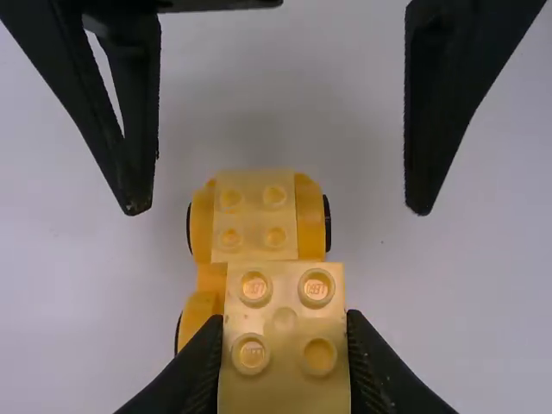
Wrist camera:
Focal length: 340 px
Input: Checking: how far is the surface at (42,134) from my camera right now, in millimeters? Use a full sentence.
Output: From where the picture was taken, the surface at (42,134) is about 197 millimeters away.
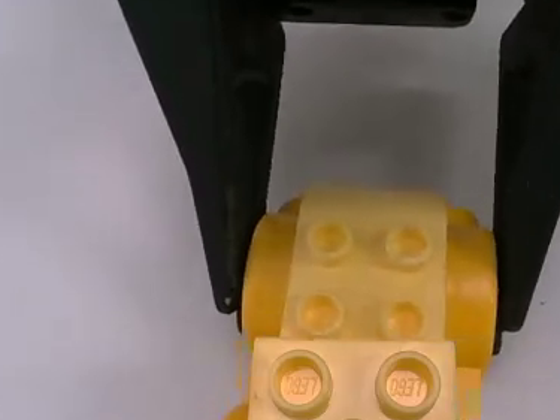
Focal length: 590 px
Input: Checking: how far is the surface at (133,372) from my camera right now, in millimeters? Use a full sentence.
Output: From where the picture was taken, the surface at (133,372) is about 153 millimeters away.
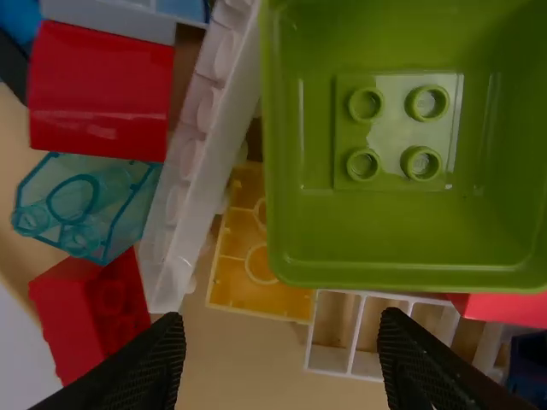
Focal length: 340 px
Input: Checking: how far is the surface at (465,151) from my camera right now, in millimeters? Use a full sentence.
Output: From where the picture was taken, the surface at (465,151) is about 89 millimeters away.
